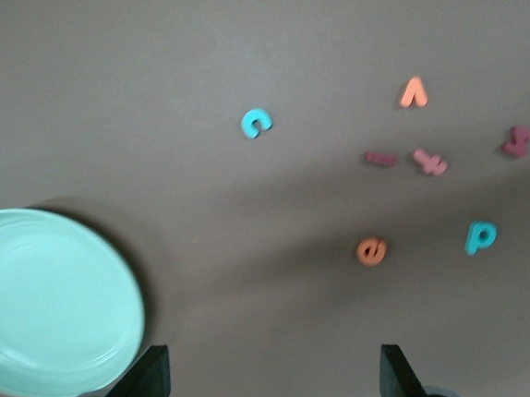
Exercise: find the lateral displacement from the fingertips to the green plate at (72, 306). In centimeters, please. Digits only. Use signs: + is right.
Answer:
-21.5
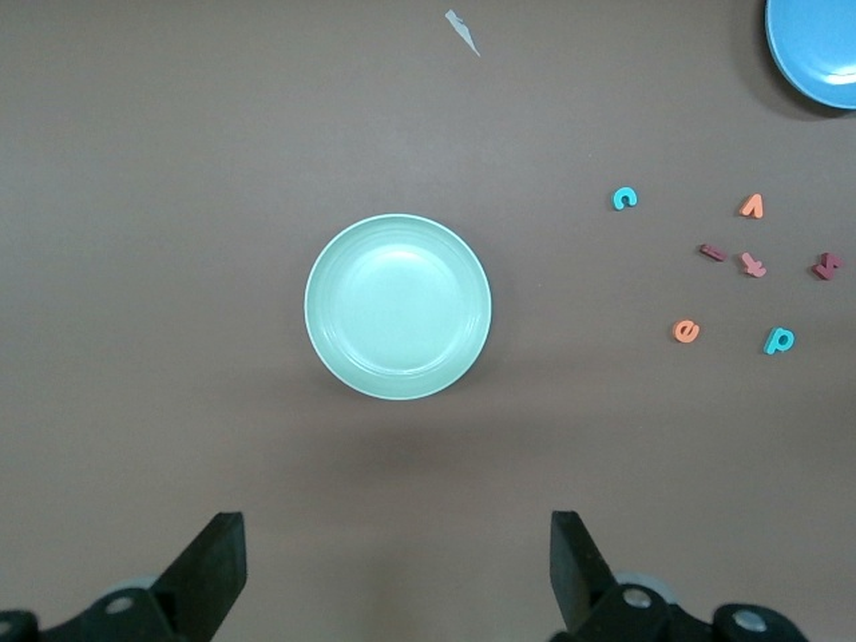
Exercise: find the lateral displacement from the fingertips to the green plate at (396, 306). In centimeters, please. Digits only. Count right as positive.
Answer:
-2.9
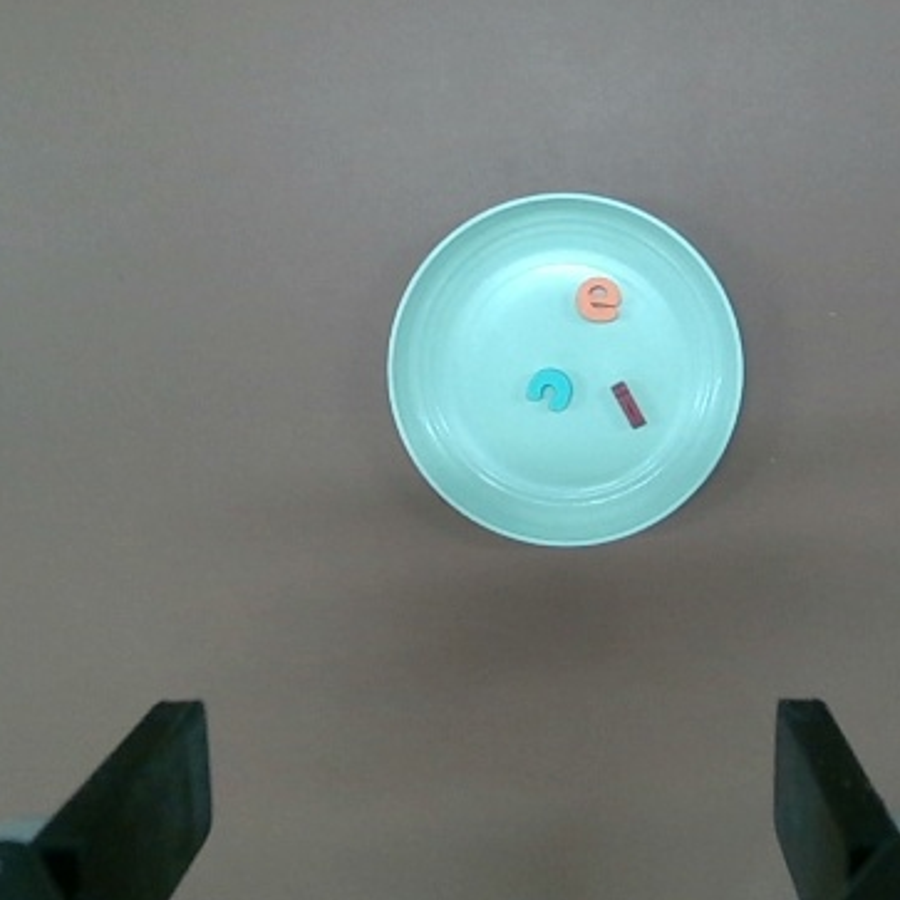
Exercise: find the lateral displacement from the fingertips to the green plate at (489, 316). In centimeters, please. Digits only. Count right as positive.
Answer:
-2.8
